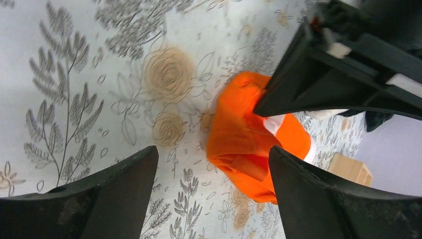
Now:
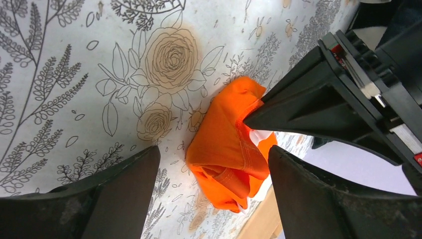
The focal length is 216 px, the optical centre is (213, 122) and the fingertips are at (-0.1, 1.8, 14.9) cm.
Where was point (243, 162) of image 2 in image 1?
[253, 146]
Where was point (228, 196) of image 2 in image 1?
[262, 187]
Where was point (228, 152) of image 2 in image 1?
[235, 142]
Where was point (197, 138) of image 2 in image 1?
[210, 136]
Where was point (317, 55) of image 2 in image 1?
[301, 34]
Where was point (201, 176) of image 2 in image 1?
[226, 170]
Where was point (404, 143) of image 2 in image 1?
[410, 93]
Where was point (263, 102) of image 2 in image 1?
[265, 89]
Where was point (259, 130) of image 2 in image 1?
[271, 117]
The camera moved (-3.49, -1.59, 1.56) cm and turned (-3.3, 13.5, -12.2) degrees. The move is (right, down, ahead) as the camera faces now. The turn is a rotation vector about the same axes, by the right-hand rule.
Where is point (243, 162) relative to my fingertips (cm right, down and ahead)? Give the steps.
In image 1: (253, 146)
Lens distortion: small
Without the rotation = (253, 146) rotated by (3.3, -13.5, 12.2) degrees = (197, 136)
Parallax in x = 197 - 243 = -46 px
Pixels from centre = 197 - 213 = -16 px
Depth = (focal length * move right - pixels from centre * move ahead) / parallax = (216 * (-3.49) - (-16) * 1.56) / (-46) = (-753.84 - (-24.96)) / (-46) = -728.88 / (-46) = 15.8 cm
Right of the camera = (x - centre x) * depth / focal length = (243 - 213) * 15.8 / 216 = 2.2 cm
Down from the camera = (y - centre y) * depth / focal length = (162 - 122) * 15.8 / 216 = 2.9 cm
Offset = (right, down, depth) - fingertips = (2.2, 2.9, 15.8) - (-0.1, 1.8, 14.9) = (2.3, 1.1, 0.9) cm
If I closed now, would that point be between the fingertips? maybe
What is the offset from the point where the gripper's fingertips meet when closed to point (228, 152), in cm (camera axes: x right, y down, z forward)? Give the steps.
In image 1: (235, 142)
Lens distortion: small
Without the rotation = (235, 142) rotated by (3.3, -13.5, 12.2) degrees = (181, 128)
Parallax in x = 181 - 228 = -47 px
Pixels from centre = 181 - 213 = -32 px
Depth = (focal length * move right - pixels from centre * move ahead) / parallax = (216 * (-3.49) - (-32) * 1.56) / (-47) = (-753.84 - (-49.92)) / (-47) = -703.92 / (-47) = 15.0 cm
Right of the camera = (x - centre x) * depth / focal length = (228 - 213) * 15.0 / 216 = 1.0 cm
Down from the camera = (y - centre y) * depth / focal length = (152 - 122) * 15.0 / 216 = 2.1 cm
Offset = (right, down, depth) - fingertips = (1.0, 2.1, 15.0) - (-0.1, 1.8, 14.9) = (1.1, 0.3, 0.1) cm
If I closed now, would that point be between the fingertips? yes
